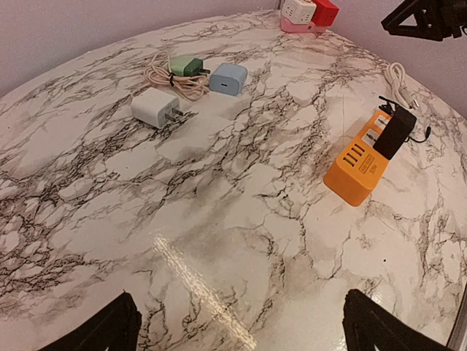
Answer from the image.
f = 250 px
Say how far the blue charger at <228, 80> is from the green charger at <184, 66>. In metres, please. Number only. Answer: 0.067
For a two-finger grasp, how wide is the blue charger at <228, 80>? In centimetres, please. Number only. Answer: 4.5
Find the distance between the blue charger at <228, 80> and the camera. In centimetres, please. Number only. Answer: 30.6
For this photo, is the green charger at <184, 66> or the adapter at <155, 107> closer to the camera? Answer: adapter
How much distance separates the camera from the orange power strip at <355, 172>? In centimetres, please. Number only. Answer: 21.9
